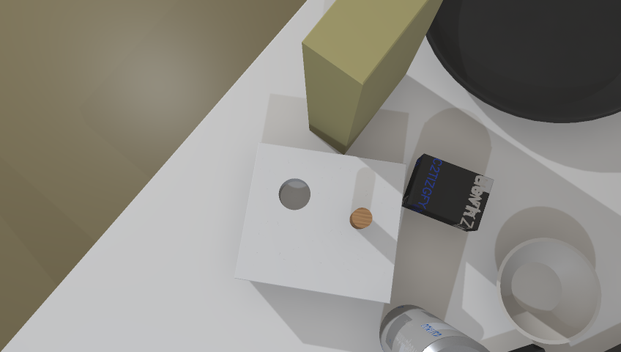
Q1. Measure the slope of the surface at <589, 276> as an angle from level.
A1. 54 deg

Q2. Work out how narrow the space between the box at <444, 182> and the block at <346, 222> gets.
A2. 6 millimetres

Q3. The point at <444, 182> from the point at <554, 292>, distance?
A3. 139 millimetres

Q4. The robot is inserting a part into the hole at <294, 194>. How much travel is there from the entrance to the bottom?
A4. 16 millimetres

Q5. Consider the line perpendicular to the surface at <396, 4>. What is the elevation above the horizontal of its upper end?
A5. 90 deg

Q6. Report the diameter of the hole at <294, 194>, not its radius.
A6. 27 millimetres

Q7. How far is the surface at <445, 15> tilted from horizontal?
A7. 0 deg

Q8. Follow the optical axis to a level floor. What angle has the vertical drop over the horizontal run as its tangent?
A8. 80 deg

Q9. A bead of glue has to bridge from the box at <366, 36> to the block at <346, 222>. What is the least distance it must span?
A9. 9 millimetres

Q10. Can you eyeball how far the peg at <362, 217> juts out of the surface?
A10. 26 millimetres

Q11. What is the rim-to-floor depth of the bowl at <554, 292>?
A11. 19 millimetres

